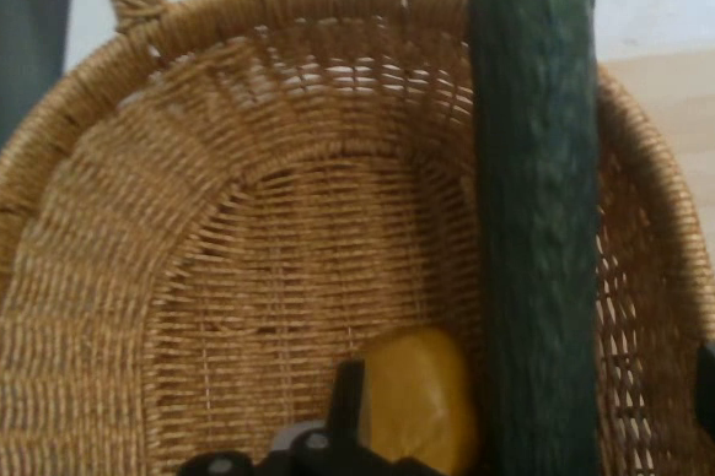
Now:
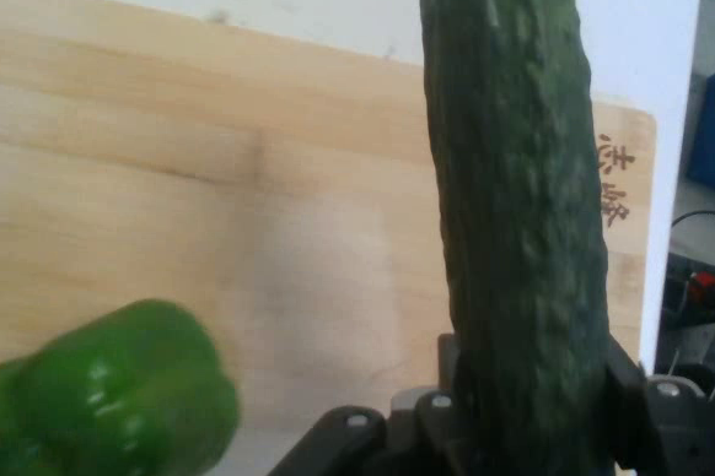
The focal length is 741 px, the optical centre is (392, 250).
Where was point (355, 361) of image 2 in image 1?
out of view
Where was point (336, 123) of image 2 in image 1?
out of view
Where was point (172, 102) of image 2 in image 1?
out of view
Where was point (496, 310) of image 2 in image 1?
moved
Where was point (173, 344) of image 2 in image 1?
out of view
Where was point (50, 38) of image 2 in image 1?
[669, 96]
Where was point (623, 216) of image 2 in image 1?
out of view
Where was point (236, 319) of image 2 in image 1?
out of view
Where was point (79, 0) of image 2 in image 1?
[679, 52]
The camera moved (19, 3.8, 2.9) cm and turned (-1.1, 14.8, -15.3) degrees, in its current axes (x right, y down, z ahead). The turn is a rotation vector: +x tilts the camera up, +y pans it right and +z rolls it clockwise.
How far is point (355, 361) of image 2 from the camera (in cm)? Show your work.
Match in image 1: out of view, so can't triangulate
Estimated depth ≈ 30.9 cm
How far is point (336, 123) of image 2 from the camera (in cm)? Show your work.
Match in image 1: out of view, so can't triangulate
Estimated depth ≈ 32.8 cm
